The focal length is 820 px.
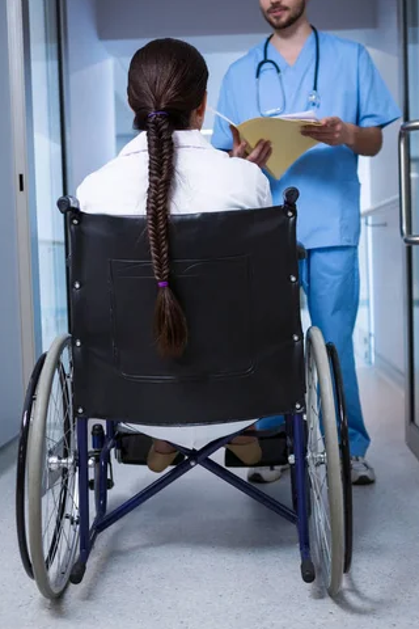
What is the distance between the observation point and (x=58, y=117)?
2755 millimetres

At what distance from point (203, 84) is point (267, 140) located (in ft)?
1.31

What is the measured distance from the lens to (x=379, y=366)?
455 centimetres

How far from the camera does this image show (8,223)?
2.83 meters

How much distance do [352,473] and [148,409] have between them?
98cm

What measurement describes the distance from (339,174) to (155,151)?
0.89 metres

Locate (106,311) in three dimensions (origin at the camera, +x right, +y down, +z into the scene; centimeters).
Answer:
(-18, -1, 142)

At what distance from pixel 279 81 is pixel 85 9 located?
7.76 ft

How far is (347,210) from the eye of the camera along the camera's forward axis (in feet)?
7.11

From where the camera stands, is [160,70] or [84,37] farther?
[84,37]

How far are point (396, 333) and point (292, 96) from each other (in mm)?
2115

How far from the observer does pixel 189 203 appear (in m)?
1.44

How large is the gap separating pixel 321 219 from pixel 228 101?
1.47 feet

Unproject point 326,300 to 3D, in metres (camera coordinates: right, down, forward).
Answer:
(0.31, -0.04, 2.16)

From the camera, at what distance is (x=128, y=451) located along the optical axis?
1.75 metres

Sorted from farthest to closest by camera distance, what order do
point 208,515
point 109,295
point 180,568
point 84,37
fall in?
point 84,37 → point 208,515 → point 180,568 → point 109,295

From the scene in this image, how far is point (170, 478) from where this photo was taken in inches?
64.5

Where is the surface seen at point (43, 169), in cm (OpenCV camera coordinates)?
(-51, -45, 251)

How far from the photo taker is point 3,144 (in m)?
2.77

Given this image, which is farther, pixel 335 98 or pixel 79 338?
pixel 335 98

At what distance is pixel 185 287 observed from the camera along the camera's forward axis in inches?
54.4

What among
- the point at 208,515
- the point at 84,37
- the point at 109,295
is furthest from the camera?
the point at 84,37

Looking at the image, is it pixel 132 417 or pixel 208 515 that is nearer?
pixel 132 417
